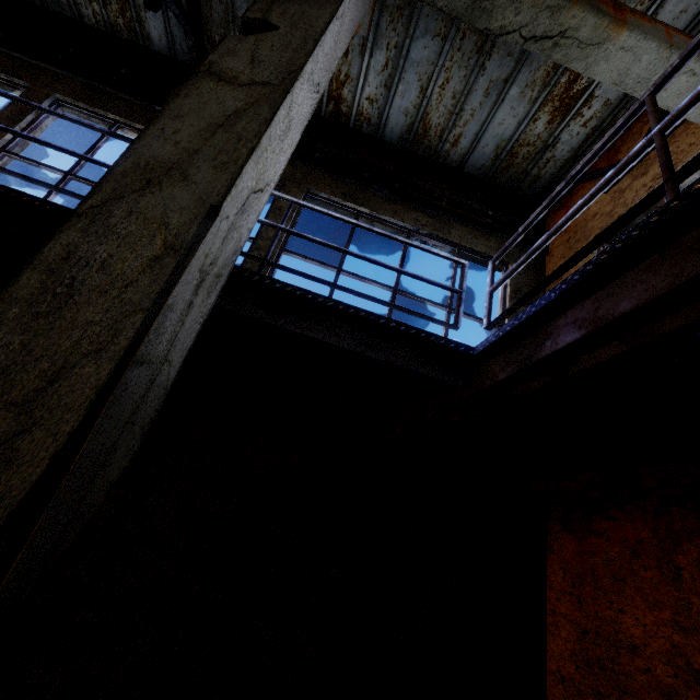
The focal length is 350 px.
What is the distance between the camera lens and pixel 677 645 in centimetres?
277

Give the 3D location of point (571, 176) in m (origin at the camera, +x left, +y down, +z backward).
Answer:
(-1.13, -0.89, -1.79)

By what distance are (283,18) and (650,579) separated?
5.19 metres

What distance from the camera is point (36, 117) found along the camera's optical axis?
5273mm

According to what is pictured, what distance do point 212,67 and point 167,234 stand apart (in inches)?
44.2

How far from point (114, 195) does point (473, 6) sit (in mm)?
4231

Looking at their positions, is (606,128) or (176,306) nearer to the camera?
(176,306)

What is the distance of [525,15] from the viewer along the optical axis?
3.54 metres

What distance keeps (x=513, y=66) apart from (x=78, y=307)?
6.76 metres

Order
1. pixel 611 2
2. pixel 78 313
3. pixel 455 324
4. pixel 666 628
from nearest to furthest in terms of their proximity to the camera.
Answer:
pixel 78 313 → pixel 455 324 → pixel 666 628 → pixel 611 2

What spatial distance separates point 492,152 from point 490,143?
17 cm

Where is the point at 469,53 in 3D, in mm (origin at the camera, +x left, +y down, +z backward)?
(-1810, -4487, -5289)

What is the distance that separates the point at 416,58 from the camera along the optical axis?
5.51m

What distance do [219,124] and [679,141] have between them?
18.4ft

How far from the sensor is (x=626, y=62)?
366 cm

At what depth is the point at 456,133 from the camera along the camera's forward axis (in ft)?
20.7

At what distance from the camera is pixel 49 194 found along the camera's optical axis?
4.82 m

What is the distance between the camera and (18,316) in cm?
114

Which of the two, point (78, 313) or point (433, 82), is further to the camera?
point (433, 82)

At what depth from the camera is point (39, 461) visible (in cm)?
100

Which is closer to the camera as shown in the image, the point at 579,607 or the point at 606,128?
the point at 579,607

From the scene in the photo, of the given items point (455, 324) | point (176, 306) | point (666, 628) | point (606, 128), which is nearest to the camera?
point (176, 306)

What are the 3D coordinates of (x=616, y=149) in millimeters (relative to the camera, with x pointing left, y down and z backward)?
(-4149, -3127, -5453)
